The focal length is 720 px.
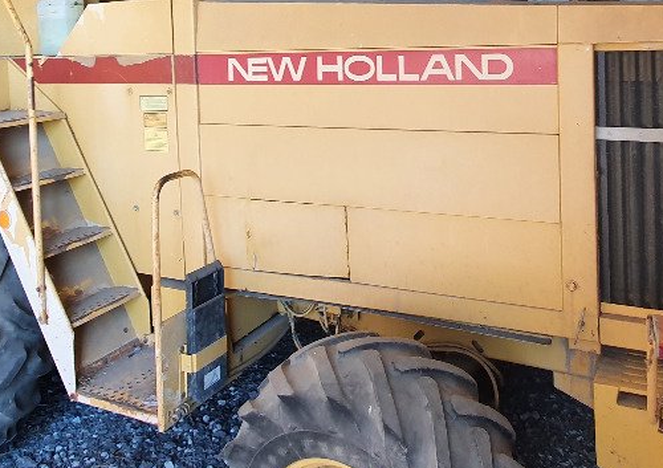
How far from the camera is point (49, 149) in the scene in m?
3.30

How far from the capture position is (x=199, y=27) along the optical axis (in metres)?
2.79

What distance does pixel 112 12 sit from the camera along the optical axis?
302 cm

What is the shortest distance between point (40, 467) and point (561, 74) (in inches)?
121

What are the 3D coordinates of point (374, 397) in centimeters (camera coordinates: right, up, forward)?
(14, -46, 208)

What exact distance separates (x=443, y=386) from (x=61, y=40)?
2277 millimetres

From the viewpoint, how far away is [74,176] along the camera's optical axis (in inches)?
130

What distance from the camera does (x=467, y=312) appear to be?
2.37m

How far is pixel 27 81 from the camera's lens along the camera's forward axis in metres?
3.23

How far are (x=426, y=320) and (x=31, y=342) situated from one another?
1.77 meters

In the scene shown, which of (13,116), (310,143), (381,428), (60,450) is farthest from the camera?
(60,450)

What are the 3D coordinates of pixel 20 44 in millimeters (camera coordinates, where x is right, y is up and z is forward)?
(-1436, 921, 3804)

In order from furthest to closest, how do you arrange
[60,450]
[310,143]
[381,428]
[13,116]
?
[60,450] → [13,116] → [310,143] → [381,428]

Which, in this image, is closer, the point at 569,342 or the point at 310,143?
the point at 569,342

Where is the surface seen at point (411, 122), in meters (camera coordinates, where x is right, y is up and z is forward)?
(0.27, 0.37, 2.37)

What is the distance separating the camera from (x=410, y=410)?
81.2 inches

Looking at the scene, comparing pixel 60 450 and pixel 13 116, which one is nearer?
pixel 13 116

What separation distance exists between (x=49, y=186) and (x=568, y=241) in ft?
7.20

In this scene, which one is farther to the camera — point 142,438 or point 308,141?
point 142,438

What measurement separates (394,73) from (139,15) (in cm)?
113

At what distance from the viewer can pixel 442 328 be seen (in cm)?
249

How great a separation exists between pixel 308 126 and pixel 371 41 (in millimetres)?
393

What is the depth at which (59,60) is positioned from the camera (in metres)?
3.26
